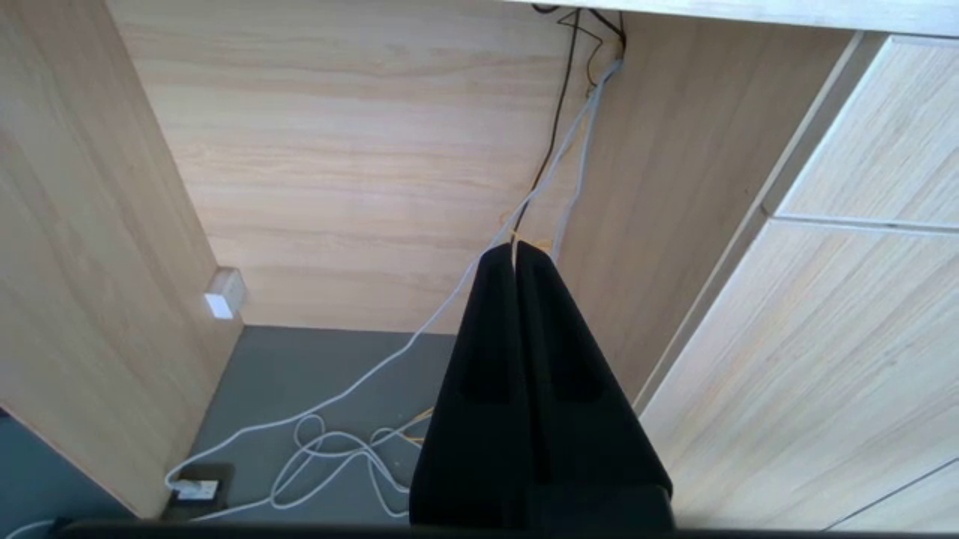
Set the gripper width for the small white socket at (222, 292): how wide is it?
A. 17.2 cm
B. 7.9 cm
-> B.
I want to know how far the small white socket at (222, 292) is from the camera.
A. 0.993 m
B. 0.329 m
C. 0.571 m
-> A.
